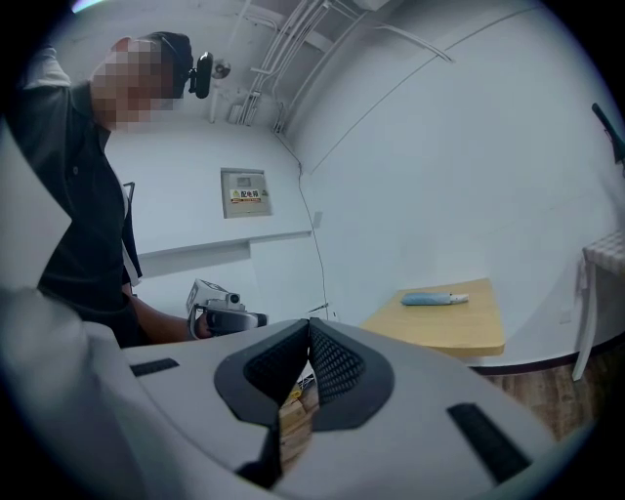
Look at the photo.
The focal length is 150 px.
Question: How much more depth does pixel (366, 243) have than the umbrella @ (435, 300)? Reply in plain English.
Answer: Relative to the camera, pixel (366, 243) is deeper than the umbrella @ (435, 300) by 61.3 centimetres.

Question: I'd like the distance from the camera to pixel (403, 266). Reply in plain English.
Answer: The scene depth at pixel (403, 266) is 95.6 centimetres.

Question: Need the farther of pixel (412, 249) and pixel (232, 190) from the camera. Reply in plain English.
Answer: As for pixel (412, 249) and pixel (232, 190), the farther away is pixel (232, 190).

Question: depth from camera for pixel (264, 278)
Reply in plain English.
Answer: The distance from the camera to pixel (264, 278) is 124.3 centimetres.

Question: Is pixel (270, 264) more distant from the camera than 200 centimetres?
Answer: nope

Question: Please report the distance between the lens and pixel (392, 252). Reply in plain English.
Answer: In camera coordinates, pixel (392, 252) has a depth of 101.6 centimetres.

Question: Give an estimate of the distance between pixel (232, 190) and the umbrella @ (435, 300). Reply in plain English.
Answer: Measured in 3D, the distance from pixel (232, 190) to the umbrella @ (435, 300) is 172.8 centimetres.

